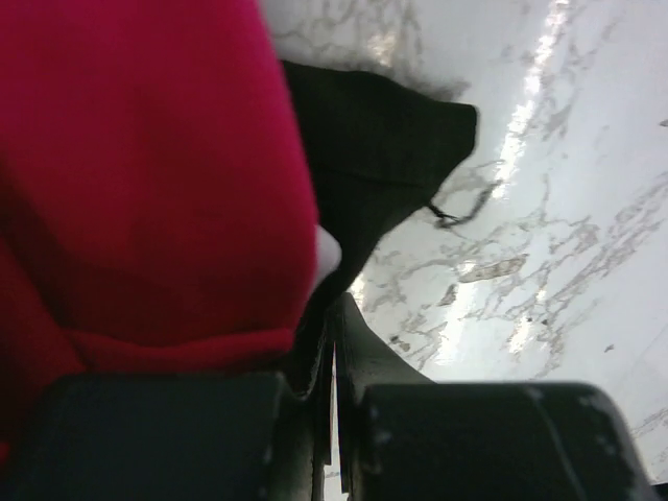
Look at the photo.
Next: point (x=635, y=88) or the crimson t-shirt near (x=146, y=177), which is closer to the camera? The crimson t-shirt near (x=146, y=177), I think.
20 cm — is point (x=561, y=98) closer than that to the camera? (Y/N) Y.
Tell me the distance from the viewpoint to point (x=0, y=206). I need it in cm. The depth is 7.2 cm.
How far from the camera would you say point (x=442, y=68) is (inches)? It's 4.2 in away.
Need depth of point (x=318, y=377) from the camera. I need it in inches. That's 3.1 in.
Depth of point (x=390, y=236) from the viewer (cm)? 13.8 cm or so.
